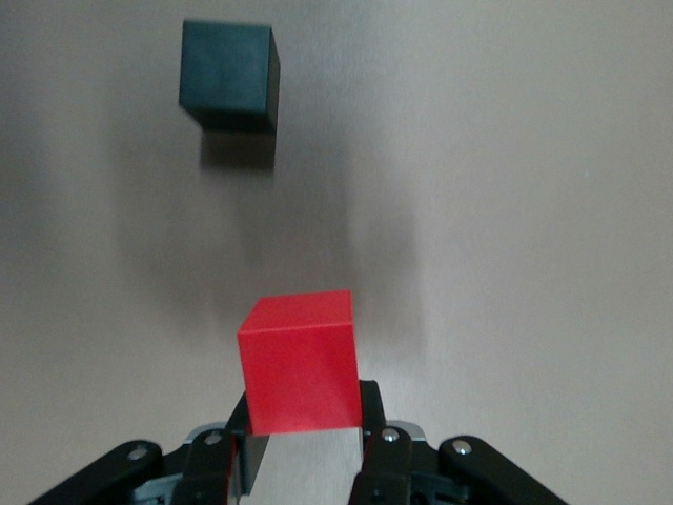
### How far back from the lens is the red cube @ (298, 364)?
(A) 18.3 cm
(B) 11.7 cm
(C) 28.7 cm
B

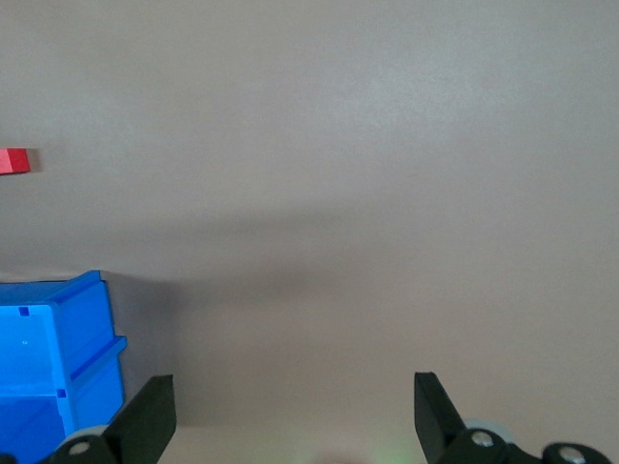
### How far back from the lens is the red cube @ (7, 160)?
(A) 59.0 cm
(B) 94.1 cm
A

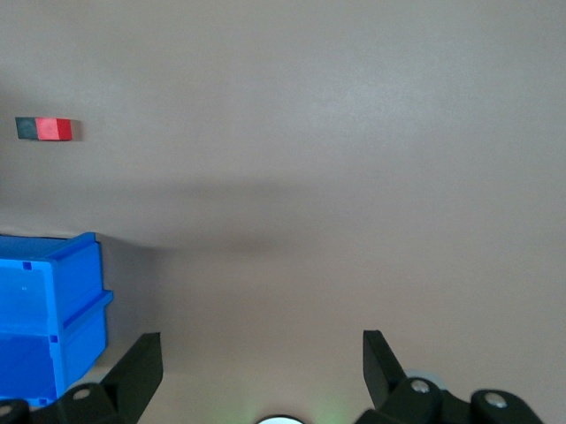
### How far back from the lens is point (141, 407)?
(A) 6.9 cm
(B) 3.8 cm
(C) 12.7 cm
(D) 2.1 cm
C

